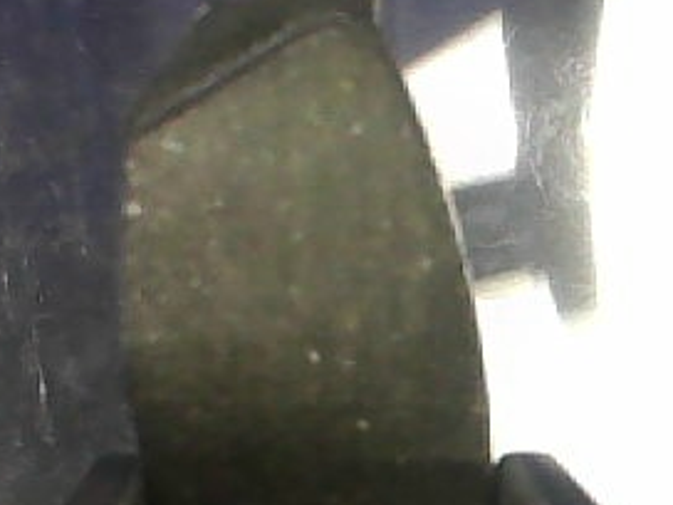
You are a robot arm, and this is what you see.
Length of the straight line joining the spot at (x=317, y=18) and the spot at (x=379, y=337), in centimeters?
2.9 cm
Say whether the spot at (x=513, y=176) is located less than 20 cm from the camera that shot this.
No
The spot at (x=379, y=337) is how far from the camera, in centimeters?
11.0 cm
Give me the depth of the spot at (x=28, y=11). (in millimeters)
354 mm
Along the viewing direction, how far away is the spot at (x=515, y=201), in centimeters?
34.4 cm
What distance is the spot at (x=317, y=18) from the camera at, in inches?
4.3 in
